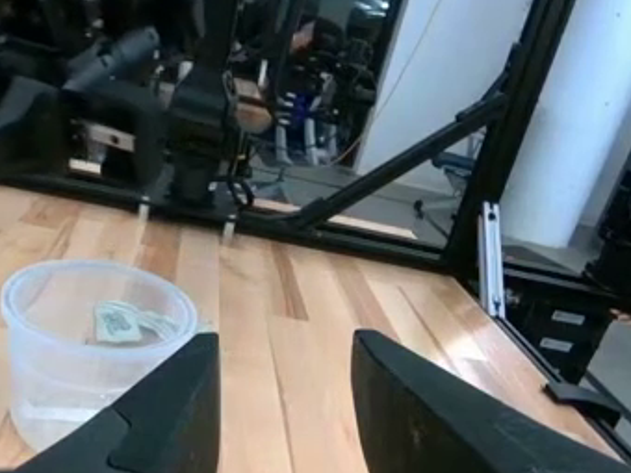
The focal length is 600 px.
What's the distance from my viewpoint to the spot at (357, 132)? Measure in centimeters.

340 centimeters

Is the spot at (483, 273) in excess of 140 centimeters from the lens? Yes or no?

no

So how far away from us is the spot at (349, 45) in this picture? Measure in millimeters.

3371 millimeters

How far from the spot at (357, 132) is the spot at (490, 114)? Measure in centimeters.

268 centimeters

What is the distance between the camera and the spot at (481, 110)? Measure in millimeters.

746 millimeters

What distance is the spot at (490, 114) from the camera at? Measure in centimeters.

75 centimeters

